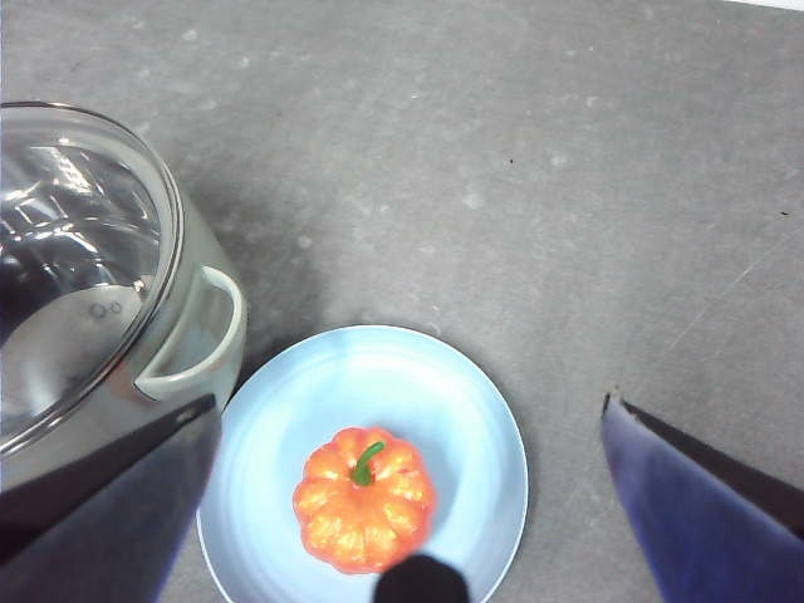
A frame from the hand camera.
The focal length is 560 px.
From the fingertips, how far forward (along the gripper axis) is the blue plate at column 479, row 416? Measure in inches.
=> 8.2 inches.
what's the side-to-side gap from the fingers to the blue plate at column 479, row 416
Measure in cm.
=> Right: 4.5 centimeters.
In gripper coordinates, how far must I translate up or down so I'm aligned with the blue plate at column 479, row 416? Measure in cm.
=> Down: 13.6 centimeters.
